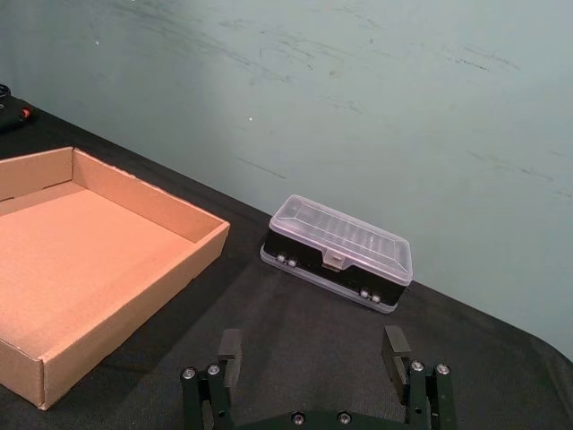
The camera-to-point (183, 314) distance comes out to 281 millimetres.
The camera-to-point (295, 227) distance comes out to 361 millimetres.
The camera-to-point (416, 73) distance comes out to 589 millimetres.
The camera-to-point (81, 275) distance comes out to 280 millimetres.
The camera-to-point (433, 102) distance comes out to 594 millimetres.
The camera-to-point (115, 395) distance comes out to 211 millimetres.
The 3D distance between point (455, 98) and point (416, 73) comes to 75 millimetres.
